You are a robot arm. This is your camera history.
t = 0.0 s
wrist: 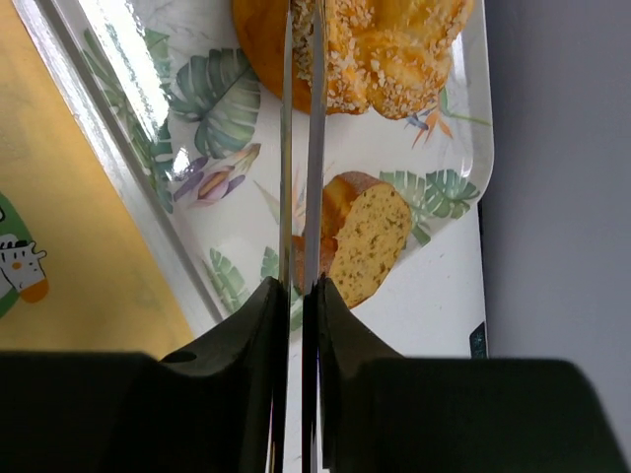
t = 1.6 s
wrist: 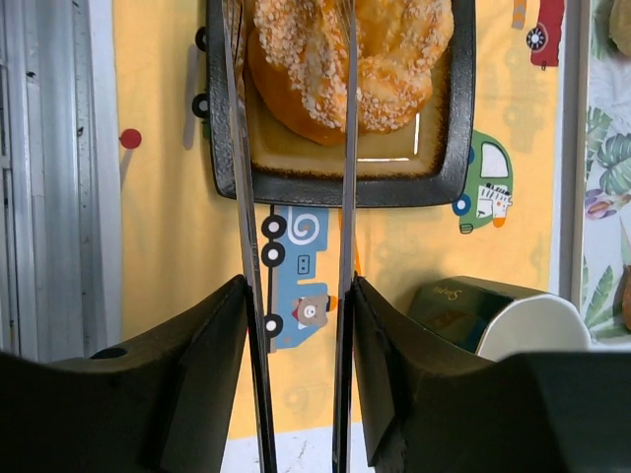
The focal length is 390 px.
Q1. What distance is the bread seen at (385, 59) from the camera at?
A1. 21.7 centimeters

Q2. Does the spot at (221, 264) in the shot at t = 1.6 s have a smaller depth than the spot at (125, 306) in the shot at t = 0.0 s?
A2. Nope

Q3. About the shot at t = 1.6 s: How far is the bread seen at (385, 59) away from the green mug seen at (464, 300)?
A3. 16.0 centimeters

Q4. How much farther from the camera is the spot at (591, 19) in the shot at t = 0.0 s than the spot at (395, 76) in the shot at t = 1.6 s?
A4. 7.4 centimeters

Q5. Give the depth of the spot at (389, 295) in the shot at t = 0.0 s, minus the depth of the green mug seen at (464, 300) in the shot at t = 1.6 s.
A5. 11.4 centimeters

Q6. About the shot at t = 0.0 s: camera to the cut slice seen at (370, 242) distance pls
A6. 29.0 centimeters

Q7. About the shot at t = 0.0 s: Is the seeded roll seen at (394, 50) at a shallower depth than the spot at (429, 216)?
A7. Yep

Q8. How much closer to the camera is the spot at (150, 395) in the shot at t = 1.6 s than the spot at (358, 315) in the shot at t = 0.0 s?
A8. 29.0 centimeters

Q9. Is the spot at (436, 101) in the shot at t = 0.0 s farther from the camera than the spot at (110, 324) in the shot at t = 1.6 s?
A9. Yep

